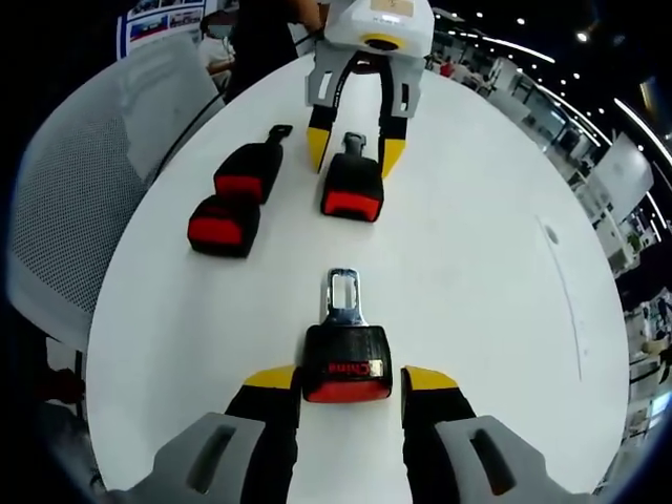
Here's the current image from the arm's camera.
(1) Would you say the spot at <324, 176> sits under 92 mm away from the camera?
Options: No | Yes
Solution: No
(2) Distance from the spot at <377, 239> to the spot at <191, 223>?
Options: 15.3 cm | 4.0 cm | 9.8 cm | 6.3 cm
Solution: 15.3 cm
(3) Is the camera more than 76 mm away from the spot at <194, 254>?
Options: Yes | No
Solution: Yes
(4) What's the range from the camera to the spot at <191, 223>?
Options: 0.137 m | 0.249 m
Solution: 0.137 m
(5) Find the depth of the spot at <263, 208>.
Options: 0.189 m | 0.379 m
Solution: 0.189 m
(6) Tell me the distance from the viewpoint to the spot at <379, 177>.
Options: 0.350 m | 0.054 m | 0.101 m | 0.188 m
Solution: 0.188 m
